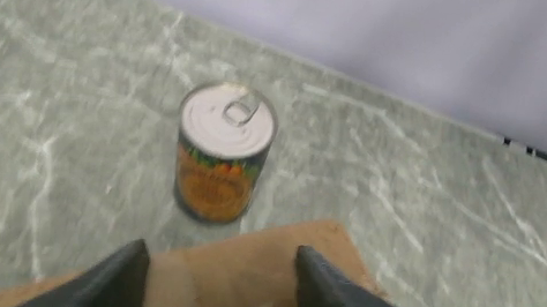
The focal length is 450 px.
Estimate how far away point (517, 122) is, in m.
0.563
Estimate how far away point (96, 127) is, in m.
0.447
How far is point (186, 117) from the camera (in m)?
0.333
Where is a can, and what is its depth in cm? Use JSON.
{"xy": [225, 151], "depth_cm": 32.3}
